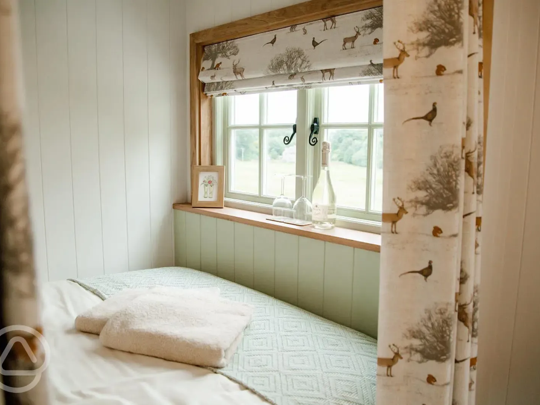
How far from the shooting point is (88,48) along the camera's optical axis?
7.07 ft

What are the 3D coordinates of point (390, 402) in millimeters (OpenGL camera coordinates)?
(292, -486, -1002)

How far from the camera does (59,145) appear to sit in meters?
2.09

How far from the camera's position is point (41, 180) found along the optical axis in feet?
6.73

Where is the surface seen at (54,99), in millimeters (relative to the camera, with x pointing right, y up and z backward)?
(-1075, 514, -2058)

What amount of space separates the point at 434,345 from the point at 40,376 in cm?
85

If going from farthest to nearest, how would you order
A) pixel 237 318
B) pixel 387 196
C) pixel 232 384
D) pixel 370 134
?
pixel 370 134, pixel 237 318, pixel 232 384, pixel 387 196

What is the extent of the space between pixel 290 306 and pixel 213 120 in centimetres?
134

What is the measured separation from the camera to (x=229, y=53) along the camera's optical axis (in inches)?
89.3

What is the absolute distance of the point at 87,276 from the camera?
224 centimetres

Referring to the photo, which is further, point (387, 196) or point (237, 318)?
point (237, 318)

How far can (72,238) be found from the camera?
217 cm

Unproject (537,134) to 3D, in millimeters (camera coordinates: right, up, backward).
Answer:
(787, 199, -1213)

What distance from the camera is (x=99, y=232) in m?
2.28

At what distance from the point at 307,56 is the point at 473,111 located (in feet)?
3.44

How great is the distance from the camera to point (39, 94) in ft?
6.57

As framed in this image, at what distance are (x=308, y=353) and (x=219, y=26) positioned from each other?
5.87 feet

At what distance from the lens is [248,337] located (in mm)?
1406

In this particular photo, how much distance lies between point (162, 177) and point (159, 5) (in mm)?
1000

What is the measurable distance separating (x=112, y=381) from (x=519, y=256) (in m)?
1.25

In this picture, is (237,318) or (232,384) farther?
(237,318)

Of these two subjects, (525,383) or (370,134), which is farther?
(370,134)

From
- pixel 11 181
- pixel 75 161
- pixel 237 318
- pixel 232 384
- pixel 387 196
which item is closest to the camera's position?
pixel 11 181
